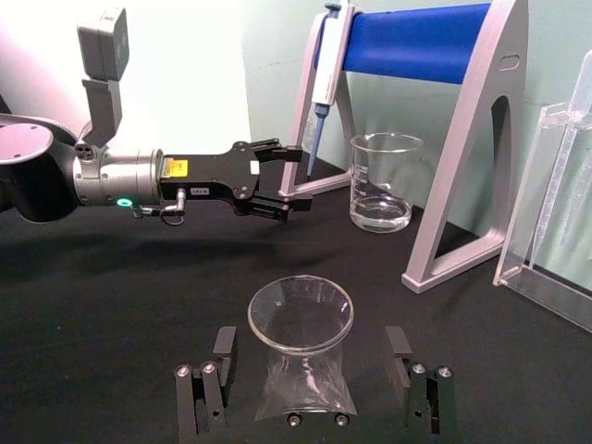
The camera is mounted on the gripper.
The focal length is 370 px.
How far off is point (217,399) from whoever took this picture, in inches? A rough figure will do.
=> Depth: 5in.
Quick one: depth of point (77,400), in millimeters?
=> Estimated at 285mm.
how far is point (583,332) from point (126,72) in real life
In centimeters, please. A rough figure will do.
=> Straight line: 102cm.
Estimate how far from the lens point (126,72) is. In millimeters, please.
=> Its depth is about 914mm.
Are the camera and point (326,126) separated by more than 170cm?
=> no
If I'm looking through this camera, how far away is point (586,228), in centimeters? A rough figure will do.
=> That's 36cm.
